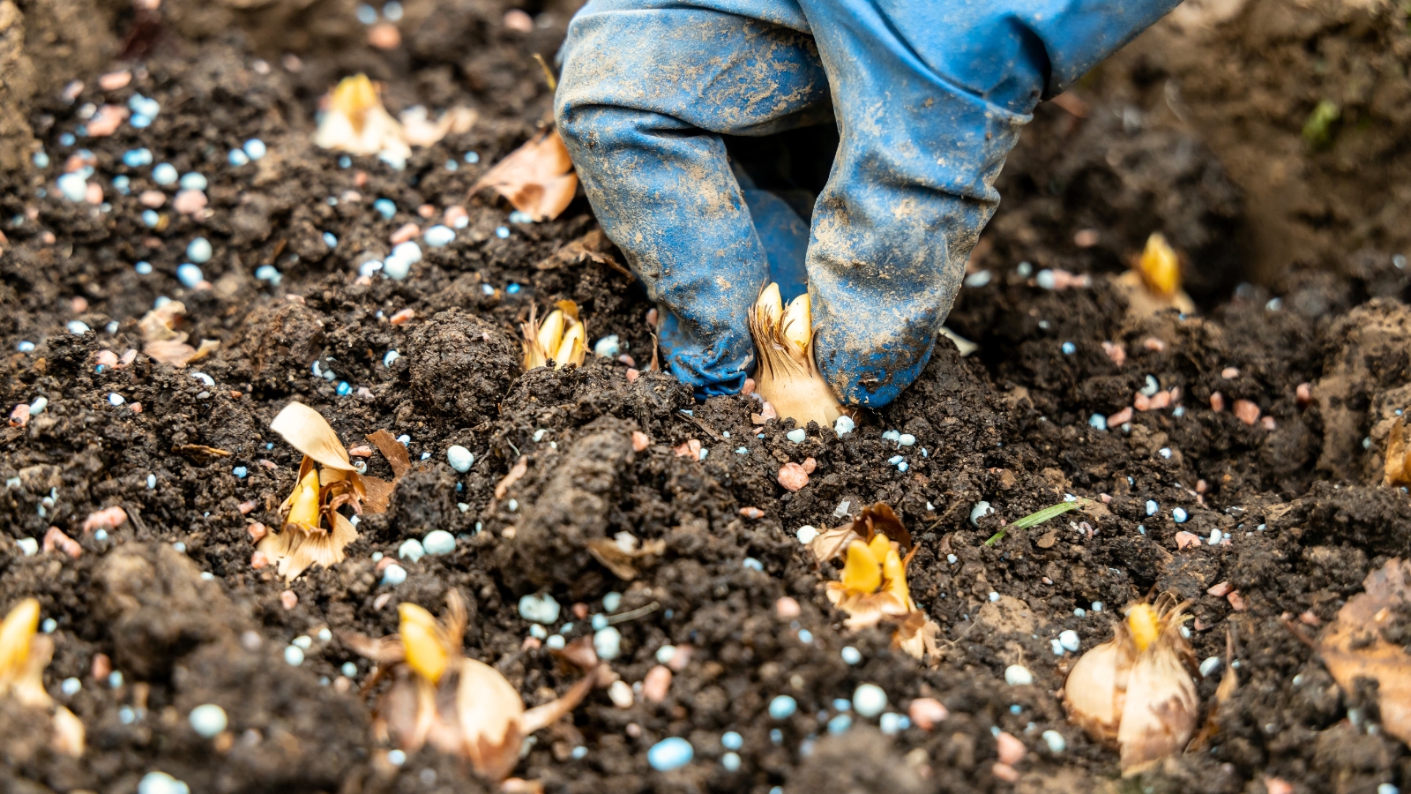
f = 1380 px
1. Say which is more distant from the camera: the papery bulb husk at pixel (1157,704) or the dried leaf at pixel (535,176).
The dried leaf
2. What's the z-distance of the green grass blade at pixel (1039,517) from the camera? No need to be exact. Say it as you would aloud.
Two hundred thirty-four millimetres
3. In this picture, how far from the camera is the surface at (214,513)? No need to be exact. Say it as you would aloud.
Two hundred twenty-six millimetres
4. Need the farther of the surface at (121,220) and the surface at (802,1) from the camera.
The surface at (121,220)
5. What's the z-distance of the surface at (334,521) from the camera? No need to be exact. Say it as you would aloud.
Two hundred twenty-nine millimetres
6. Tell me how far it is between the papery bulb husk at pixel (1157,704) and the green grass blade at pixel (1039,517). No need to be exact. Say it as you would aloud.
Thirty-nine millimetres
